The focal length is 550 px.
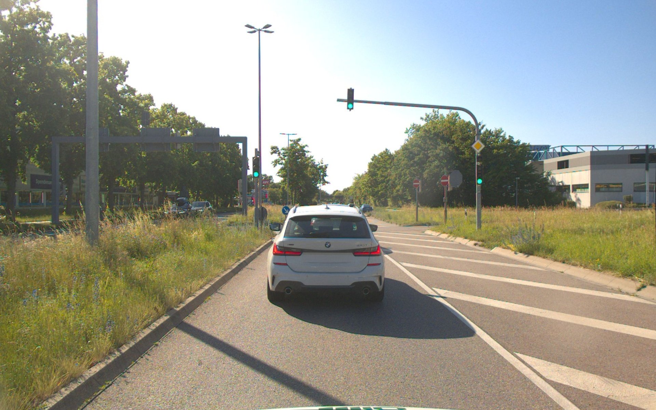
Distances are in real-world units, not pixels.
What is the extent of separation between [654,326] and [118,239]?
35.0 feet

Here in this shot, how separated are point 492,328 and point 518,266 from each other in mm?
7467

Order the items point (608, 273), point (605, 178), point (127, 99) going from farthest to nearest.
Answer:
point (605, 178) → point (127, 99) → point (608, 273)

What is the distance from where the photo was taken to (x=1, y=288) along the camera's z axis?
20.2 ft

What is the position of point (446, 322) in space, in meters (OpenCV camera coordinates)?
(1.47, 1.50, 7.21)

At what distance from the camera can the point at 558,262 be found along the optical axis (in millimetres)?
13736

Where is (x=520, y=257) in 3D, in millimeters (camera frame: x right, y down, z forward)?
(5420, 1548, 15939)

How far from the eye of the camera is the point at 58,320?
570 centimetres

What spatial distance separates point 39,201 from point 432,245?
206 ft

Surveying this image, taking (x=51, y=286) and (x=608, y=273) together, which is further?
(x=608, y=273)

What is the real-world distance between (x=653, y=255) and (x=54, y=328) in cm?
1200

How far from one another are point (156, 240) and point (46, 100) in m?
32.7

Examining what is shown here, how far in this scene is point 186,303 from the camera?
7.84 metres

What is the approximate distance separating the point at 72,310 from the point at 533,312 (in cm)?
605

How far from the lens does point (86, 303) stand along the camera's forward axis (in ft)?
22.1

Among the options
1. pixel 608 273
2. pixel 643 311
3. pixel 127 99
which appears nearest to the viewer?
pixel 643 311

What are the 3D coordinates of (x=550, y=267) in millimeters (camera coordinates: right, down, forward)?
(5356, 1556, 13631)

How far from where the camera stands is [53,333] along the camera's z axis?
17.2ft

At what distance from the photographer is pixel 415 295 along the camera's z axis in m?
9.18

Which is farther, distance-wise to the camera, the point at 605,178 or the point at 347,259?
the point at 605,178

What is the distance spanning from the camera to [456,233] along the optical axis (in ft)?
80.8

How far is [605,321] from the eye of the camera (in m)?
7.41

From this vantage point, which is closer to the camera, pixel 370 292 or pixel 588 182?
pixel 370 292
